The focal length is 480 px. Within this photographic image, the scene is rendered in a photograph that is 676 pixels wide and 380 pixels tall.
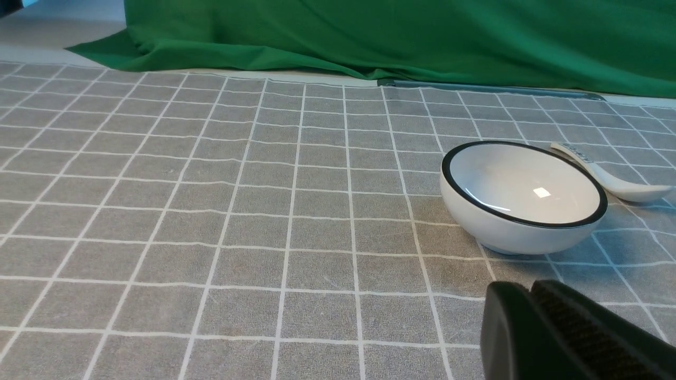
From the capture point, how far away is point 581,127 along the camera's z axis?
0.549 meters

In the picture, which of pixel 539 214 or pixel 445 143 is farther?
pixel 445 143

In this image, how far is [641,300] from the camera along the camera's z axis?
325 millimetres

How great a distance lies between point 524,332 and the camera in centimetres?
9.4

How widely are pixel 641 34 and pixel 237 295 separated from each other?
23.69 inches

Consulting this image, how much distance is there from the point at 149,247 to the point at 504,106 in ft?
1.443

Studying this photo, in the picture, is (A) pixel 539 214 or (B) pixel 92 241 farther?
(A) pixel 539 214

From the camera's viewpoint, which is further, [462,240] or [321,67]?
[321,67]

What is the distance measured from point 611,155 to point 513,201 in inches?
7.83

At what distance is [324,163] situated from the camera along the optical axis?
444 millimetres

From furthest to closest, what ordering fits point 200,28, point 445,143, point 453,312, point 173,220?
point 200,28
point 445,143
point 173,220
point 453,312

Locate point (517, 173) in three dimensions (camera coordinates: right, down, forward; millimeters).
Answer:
(142, -18, 382)

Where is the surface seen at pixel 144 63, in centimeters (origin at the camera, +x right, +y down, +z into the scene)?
(-23.8, -16.3, 58.7)

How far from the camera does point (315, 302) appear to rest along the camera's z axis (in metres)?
0.300

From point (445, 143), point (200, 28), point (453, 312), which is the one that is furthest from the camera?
point (200, 28)

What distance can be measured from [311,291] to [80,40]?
0.569 metres

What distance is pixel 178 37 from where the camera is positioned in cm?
61.1

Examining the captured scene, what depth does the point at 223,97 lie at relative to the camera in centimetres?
54.5

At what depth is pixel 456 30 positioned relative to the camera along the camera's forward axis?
59.9cm

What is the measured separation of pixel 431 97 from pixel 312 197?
0.874 ft

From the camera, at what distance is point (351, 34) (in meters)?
0.606

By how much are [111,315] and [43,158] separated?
208mm

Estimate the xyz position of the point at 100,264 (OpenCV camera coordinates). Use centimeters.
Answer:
(-15.7, 4.5, 31.4)
